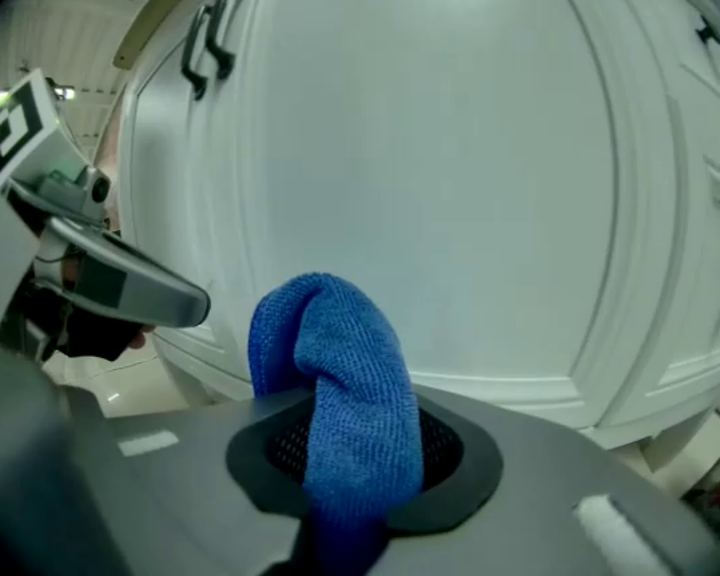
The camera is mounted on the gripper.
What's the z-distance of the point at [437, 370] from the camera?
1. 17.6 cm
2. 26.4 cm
2. 26.4 cm
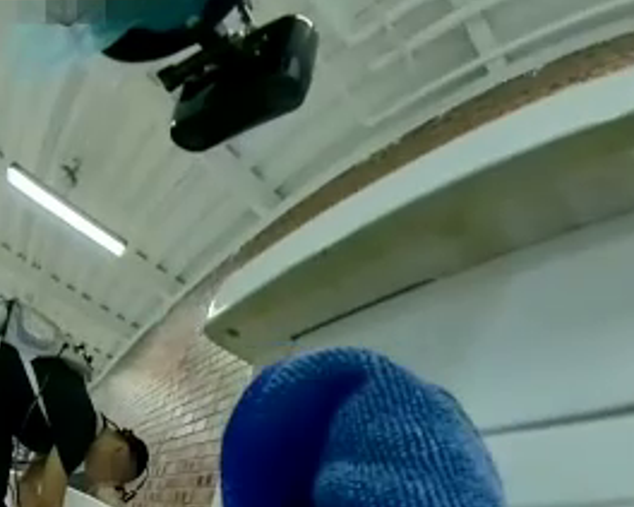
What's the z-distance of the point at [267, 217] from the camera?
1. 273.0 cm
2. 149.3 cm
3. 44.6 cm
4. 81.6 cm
1. 273.0 cm
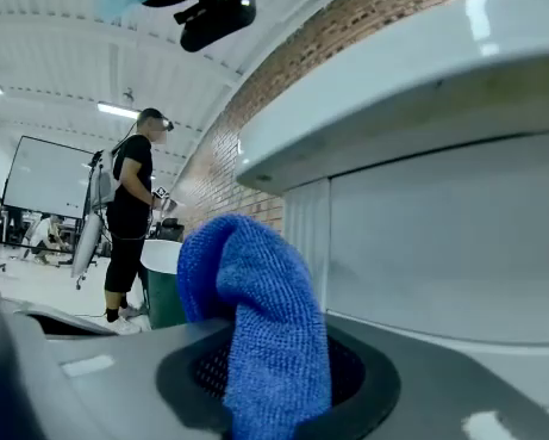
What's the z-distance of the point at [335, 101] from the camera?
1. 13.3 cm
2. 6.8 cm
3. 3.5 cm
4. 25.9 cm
2. 6.8 cm
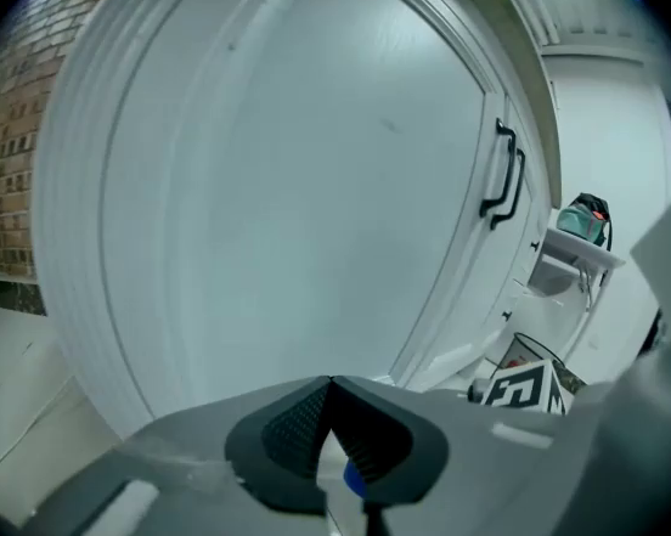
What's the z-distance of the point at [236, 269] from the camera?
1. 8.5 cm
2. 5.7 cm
1. 8.5 cm
